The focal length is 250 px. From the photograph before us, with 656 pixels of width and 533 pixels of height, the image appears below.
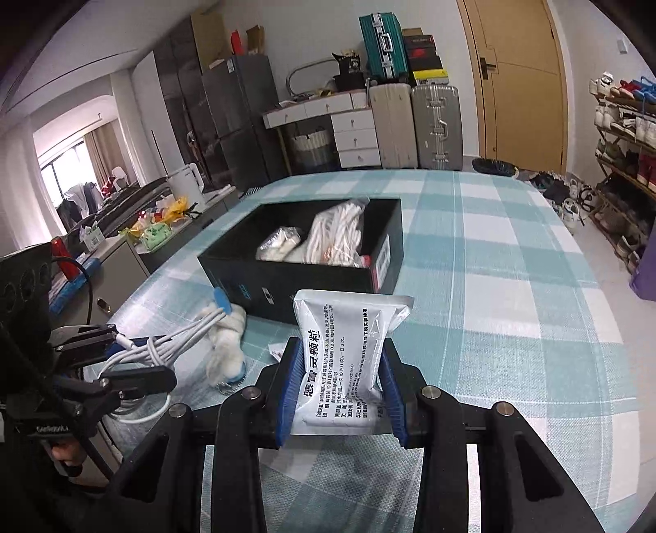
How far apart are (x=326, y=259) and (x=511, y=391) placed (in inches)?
7.20

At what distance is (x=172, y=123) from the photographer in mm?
2079

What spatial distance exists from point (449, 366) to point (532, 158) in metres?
2.523

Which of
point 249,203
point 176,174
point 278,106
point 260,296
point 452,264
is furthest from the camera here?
point 278,106

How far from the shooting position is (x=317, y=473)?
0.413ft

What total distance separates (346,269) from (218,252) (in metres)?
0.156

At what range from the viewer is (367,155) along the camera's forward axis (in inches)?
71.84

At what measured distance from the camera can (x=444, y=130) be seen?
4.686ft

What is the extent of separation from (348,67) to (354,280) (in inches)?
80.35

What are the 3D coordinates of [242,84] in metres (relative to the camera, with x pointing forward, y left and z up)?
(1.595, 0.875, 1.785)

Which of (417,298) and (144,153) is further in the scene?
(144,153)

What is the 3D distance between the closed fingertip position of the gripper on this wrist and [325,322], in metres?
0.019

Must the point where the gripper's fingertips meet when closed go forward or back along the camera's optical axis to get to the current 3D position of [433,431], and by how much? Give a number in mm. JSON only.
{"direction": "back", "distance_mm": 69}

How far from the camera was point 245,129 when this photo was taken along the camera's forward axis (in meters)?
1.922

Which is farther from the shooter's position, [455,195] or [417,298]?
[455,195]

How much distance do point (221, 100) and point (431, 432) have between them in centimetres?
274.7

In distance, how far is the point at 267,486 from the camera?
0.120 m

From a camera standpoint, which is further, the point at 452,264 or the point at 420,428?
the point at 452,264

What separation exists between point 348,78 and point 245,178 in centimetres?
143.1

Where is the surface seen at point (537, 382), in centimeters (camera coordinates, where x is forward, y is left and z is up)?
(13.5, -14.8, -7.4)

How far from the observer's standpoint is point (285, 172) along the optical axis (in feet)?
7.654

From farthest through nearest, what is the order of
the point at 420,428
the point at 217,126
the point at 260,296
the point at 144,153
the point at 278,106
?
the point at 144,153 > the point at 217,126 > the point at 278,106 > the point at 260,296 > the point at 420,428

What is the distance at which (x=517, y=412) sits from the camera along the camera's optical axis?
6.1 centimetres

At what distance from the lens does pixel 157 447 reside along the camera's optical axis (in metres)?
0.048

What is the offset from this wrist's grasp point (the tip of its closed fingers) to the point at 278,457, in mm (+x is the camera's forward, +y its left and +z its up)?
(8, 43, -80)

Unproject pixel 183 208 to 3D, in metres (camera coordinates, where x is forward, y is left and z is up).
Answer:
(0.879, 0.661, 0.317)

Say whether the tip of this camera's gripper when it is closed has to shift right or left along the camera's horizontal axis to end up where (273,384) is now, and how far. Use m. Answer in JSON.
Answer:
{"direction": "left", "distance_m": 0.025}
